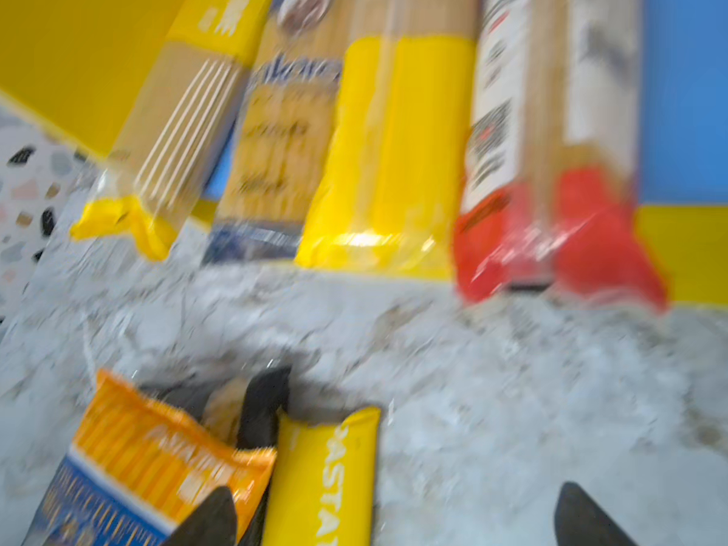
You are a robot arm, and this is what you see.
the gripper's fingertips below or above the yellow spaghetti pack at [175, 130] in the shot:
Below.
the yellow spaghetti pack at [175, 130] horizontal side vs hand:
Left.
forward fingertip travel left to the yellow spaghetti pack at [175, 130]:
22.6 cm.
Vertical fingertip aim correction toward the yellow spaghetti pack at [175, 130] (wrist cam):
Up.
